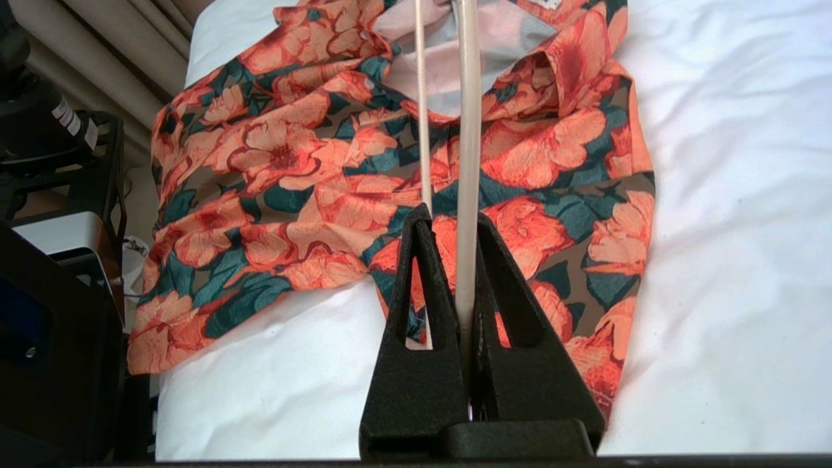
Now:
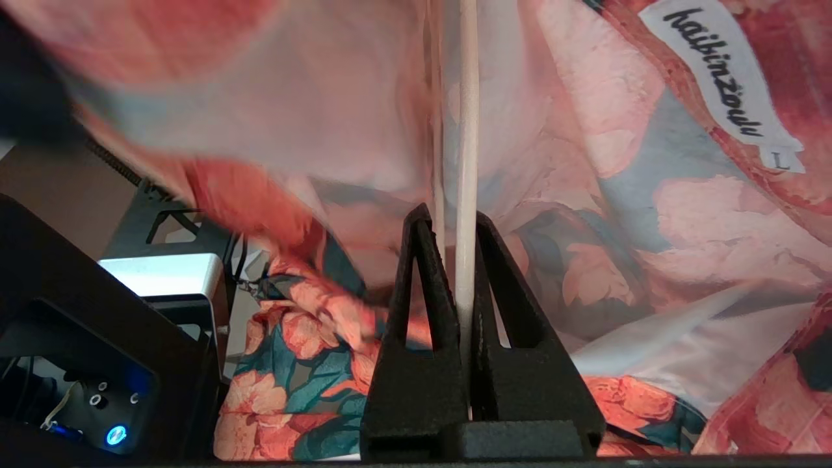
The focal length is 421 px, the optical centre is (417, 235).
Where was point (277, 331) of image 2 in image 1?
[171, 257]
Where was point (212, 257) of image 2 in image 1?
[89, 214]
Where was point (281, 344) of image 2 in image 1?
[178, 264]
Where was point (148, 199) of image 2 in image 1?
[1, 181]
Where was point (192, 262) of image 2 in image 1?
[67, 223]
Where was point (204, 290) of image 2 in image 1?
[88, 243]
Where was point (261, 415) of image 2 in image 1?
[170, 320]
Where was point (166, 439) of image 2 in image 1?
[76, 368]
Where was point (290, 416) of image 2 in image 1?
[197, 309]
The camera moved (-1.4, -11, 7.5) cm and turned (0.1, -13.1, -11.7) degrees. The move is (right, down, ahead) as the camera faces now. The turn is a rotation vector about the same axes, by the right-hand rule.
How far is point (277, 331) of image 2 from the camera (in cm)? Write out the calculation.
Match in image 1: (171, 257)
Lens distortion: small
Without the rotation = (171, 257) rotated by (-0.1, 13.1, 11.7) degrees = (287, 219)
Parallax in y = 219 − 331 = -112 px
Pixels from centre = 219 − 235 = -16 px
Depth = (focal length × move down − pixels from centre × move ahead) ÷ parallax = (421 × (-11) − (-16) × 7.5) ÷ (-112) = (-4631 − (-120)) ÷ (-112) = -4511 ÷ (-112) = 40.3 cm
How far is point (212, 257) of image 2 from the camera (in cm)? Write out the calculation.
Match in image 1: (89, 214)
Lens distortion: small
Without the rotation = (89, 214) rotated by (-0.1, 13.1, 11.7) degrees = (231, 169)
Parallax in y = 169 − 257 = -88 px
Pixels from centre = 169 − 235 = -66 px
Depth = (focal length × move down − pixels from centre × move ahead) ÷ parallax = (421 × (-11) − (-66) × 7.5) ÷ (-88) = (-4631 − (-495)) ÷ (-88) = -4136 ÷ (-88) = 47.0 cm
